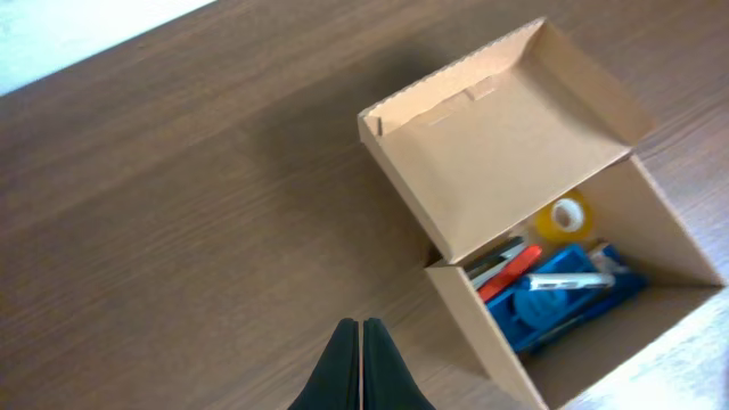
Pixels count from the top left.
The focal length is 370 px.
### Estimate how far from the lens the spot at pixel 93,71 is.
40.9 centimetres from the camera.

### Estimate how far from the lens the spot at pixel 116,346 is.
35.8 centimetres from the camera.

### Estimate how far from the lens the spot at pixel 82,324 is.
36.0 centimetres from the camera.

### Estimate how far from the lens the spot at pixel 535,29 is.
33.5 centimetres from the camera.

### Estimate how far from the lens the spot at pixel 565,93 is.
34.5 centimetres from the camera.

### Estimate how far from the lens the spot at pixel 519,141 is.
33.0 centimetres from the camera.

